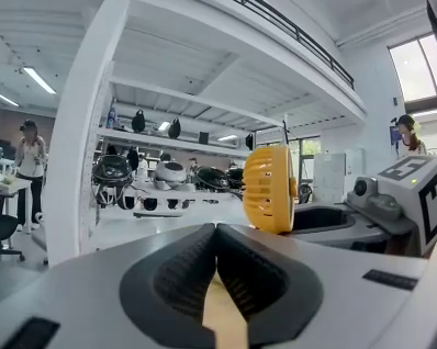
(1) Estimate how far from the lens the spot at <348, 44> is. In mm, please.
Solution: 3100 millimeters
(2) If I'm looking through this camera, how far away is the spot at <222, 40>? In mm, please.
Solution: 1441 millimeters
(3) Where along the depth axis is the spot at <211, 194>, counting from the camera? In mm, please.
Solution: 1557 millimeters
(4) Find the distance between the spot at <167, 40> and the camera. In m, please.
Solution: 1.698 meters
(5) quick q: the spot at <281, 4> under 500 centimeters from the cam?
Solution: yes
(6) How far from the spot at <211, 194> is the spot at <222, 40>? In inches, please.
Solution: 65.5 inches
